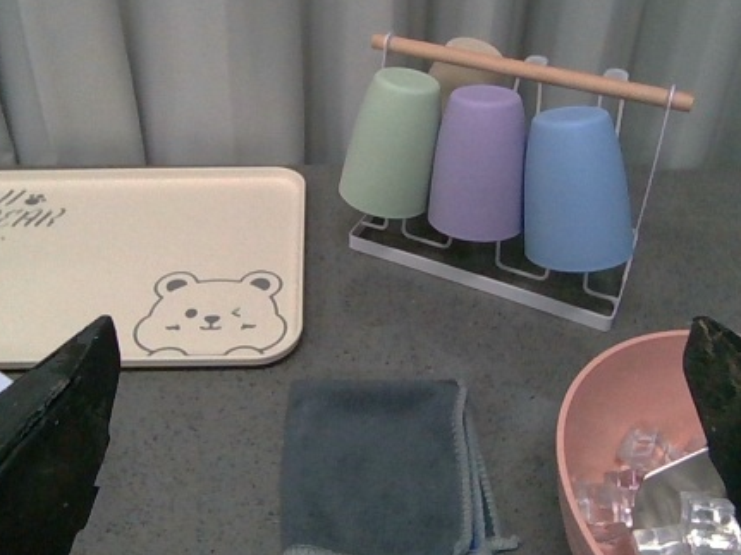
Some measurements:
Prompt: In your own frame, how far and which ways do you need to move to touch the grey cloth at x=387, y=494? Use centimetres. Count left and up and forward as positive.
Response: [-2.4, -29.2, 18.0]

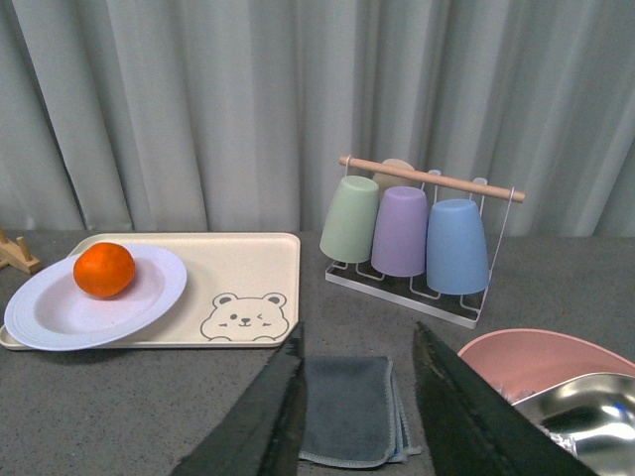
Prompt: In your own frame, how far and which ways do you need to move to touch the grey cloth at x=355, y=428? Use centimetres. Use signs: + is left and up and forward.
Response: [-3.0, -29.0, 17.3]

